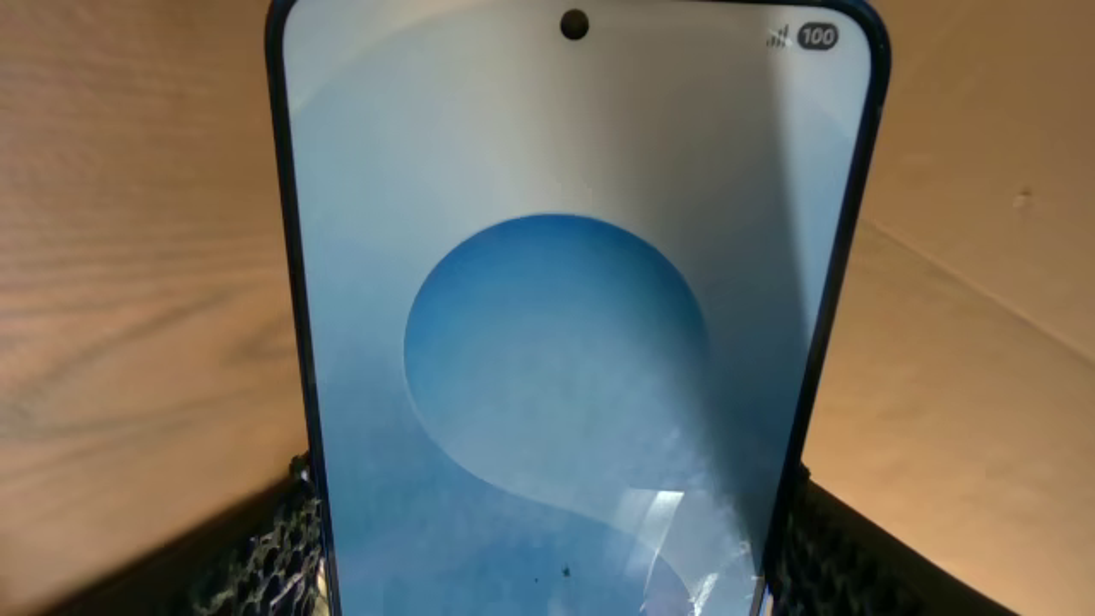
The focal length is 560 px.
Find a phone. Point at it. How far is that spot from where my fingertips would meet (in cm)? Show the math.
Where the fingertips would meet: at (546, 505), depth ≈ 9.5 cm
Phone: at (572, 165), depth ≈ 7.3 cm
Ahead = object depth - fingertip depth = 7.3 - 9.5 = -2.2 cm
Right of the fingertips ≈ 0.4 cm
Down from the fingertips ≈ -5.3 cm
Straight-line distance = √(ahead² + right² + down²) = √((-2.2)² + 0.4² + (-5.3)²) = 5.8 cm
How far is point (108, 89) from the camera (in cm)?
16.1
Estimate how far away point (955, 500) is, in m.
0.789
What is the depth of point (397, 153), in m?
0.074
